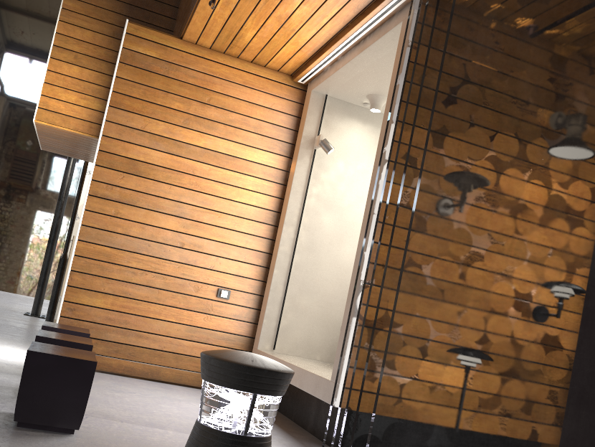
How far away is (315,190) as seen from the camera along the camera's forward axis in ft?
19.6

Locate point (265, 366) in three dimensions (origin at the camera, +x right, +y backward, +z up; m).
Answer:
(-0.08, -1.66, -0.38)

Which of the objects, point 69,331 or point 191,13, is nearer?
point 69,331

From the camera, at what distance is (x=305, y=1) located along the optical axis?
4.71 m

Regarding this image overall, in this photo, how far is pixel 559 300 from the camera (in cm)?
153

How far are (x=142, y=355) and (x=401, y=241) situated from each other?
449cm

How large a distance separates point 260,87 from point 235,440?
4.81m

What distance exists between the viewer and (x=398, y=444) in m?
1.36

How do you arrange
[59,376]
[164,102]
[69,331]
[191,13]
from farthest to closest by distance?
[164,102]
[191,13]
[69,331]
[59,376]

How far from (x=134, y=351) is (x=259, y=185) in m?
1.90

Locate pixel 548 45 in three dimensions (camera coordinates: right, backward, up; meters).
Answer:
(0.59, -1.56, 0.42)

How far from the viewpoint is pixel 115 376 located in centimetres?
539

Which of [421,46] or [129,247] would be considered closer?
[421,46]

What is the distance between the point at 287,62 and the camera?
19.3ft

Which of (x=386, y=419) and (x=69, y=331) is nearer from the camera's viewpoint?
(x=386, y=419)

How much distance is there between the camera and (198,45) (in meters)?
5.89

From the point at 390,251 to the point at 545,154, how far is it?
439 millimetres

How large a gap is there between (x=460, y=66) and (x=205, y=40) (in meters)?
4.63

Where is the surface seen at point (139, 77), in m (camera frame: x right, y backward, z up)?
(-1.40, -5.69, 1.29)

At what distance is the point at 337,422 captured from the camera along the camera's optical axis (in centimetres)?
151

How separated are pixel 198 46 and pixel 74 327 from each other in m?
2.76

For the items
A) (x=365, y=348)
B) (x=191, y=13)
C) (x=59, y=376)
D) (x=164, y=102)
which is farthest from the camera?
(x=164, y=102)

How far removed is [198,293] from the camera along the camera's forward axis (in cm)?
572
